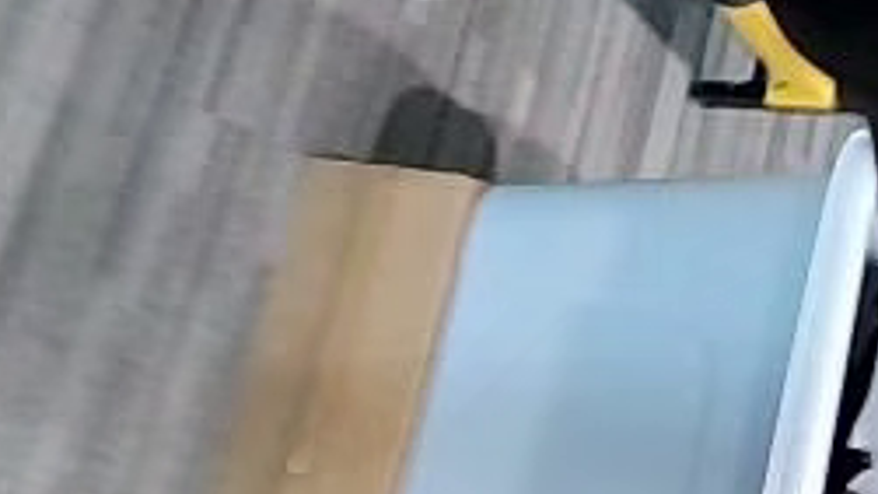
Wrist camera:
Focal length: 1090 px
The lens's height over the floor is 59.1 cm.
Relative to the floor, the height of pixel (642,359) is 28.2 cm.
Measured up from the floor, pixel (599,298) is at 24.5 cm.
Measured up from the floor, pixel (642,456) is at 29.7 cm.
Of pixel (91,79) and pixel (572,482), pixel (91,79) is lower.
